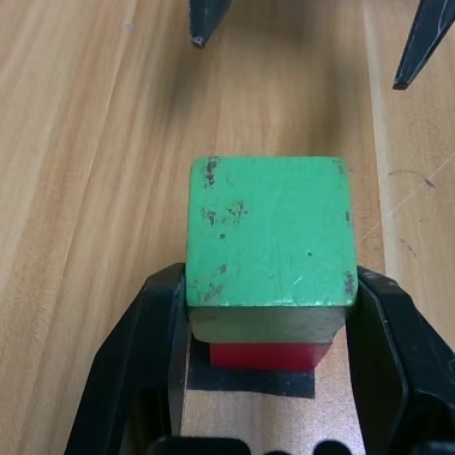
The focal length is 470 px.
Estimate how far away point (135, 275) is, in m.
0.204
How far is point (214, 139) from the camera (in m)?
0.243
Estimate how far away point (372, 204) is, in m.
0.228
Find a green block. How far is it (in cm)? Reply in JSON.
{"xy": [270, 245], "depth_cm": 11.0}
